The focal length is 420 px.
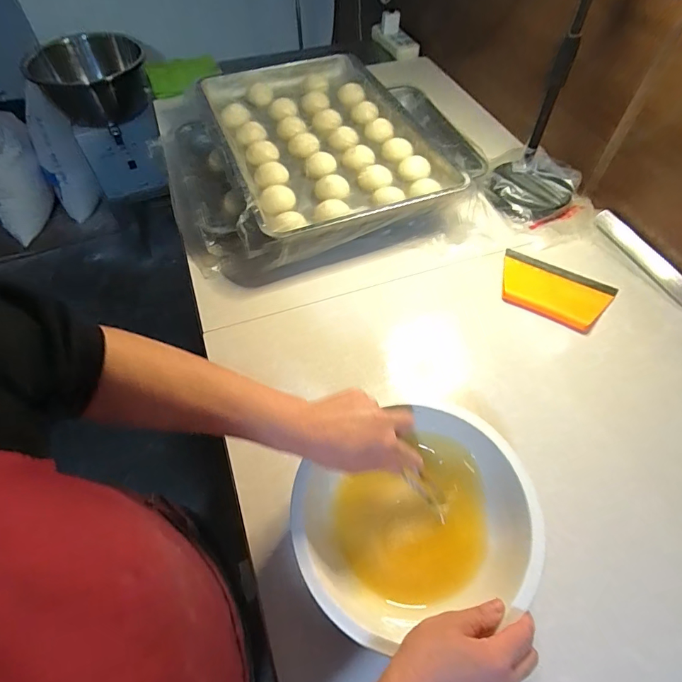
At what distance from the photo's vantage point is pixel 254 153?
0.85m

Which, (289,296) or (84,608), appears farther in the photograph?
(289,296)

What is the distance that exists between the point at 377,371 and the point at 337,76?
2.702ft

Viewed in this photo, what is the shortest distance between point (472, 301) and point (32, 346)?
62.7cm

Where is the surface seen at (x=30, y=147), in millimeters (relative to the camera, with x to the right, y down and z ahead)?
(-1411, -878, 1901)

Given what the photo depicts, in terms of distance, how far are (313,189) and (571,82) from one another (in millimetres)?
588

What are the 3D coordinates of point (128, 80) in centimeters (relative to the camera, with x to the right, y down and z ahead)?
(-72.9, -89.4, 143.6)

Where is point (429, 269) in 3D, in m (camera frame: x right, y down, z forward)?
(0.162, -0.131, 0.764)

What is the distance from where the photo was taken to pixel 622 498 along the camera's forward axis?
528 millimetres

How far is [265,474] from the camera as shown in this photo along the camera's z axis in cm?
53.5

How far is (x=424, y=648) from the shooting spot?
0.35 m

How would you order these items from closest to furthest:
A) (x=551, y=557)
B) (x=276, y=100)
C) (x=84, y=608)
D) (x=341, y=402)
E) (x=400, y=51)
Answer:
1. (x=84, y=608)
2. (x=341, y=402)
3. (x=551, y=557)
4. (x=276, y=100)
5. (x=400, y=51)

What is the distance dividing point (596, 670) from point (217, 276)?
73.9 cm

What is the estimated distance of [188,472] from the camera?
1328 millimetres

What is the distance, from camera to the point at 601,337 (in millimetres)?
677

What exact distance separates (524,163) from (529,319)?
1.315ft

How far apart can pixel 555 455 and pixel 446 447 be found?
0.17m

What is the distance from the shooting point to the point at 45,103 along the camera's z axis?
67.70 inches

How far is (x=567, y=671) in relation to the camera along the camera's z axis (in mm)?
435

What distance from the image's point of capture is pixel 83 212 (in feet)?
6.99

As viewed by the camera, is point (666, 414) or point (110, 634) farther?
point (666, 414)

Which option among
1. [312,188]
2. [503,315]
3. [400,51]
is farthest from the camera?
[400,51]
